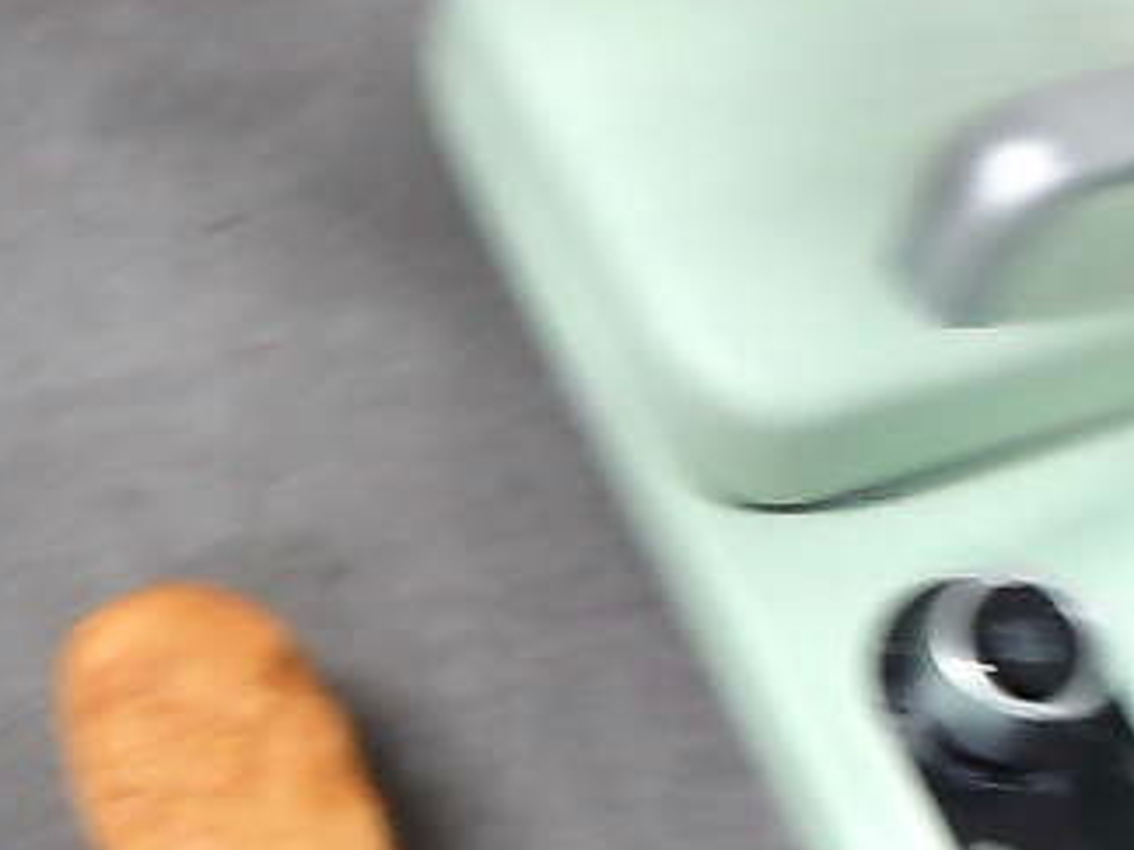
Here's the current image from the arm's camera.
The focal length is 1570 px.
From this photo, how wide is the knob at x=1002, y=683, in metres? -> About 0.035 m.
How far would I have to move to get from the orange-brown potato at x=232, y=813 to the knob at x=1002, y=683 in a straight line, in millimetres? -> Somewhere around 145 mm.
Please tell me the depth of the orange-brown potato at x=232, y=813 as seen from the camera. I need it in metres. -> Estimated at 0.293 m.
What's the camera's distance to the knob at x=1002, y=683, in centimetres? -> Its depth is about 29.5 cm.
